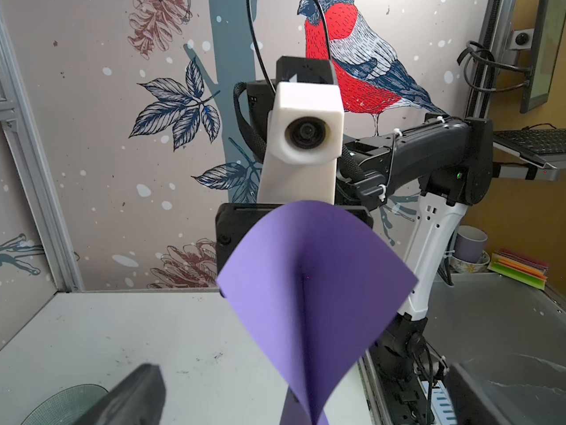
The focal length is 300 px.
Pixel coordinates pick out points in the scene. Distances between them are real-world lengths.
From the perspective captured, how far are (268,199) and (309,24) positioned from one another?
0.559 m

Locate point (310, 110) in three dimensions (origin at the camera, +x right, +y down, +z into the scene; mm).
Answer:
(13, -43, 132)

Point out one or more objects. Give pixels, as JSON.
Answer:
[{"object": "paper", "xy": [315, 297]}]

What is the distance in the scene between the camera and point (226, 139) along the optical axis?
712 mm

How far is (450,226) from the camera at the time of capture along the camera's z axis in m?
0.445

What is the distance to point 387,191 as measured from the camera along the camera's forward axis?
0.326 metres

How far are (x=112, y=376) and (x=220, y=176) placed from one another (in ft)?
1.420

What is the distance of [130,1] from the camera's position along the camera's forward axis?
605 mm

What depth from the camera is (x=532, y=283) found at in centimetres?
77.1

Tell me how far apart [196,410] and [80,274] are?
54.4cm

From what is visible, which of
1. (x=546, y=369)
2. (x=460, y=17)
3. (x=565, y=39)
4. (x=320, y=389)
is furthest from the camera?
(x=565, y=39)

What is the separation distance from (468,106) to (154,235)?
0.840 meters

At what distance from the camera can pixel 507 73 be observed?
61.7 cm

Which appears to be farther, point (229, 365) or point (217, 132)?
point (217, 132)

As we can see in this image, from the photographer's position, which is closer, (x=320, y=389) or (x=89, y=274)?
(x=320, y=389)

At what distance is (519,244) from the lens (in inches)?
34.48

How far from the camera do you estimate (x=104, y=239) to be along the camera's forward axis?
81.4 centimetres

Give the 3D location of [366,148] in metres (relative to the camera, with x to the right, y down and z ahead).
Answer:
(0.095, -0.067, 0.327)
